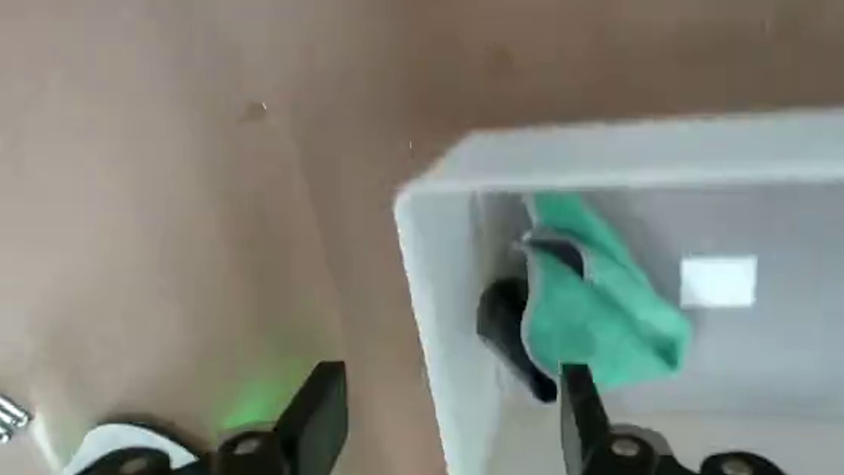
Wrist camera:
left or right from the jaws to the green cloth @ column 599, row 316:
Right.
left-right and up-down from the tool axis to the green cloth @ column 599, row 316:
7.3 cm to the right / 4.6 cm down.
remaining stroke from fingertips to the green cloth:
19.4 cm.
